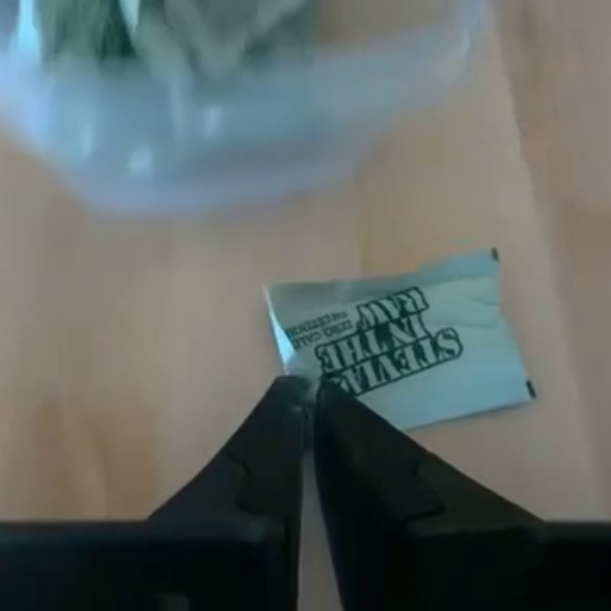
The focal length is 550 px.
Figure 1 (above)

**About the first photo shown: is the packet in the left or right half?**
right

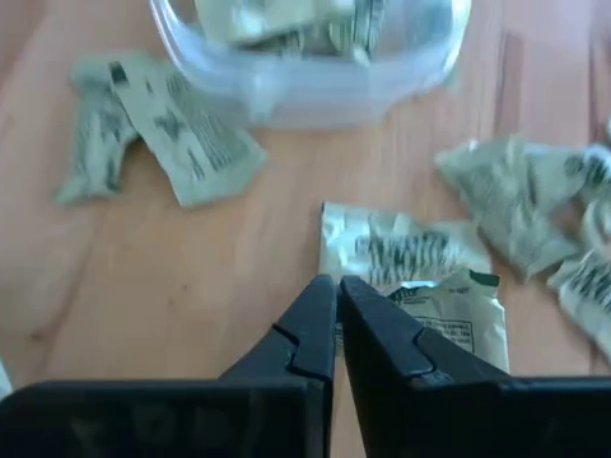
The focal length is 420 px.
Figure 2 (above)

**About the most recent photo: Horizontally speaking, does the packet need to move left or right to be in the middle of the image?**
left

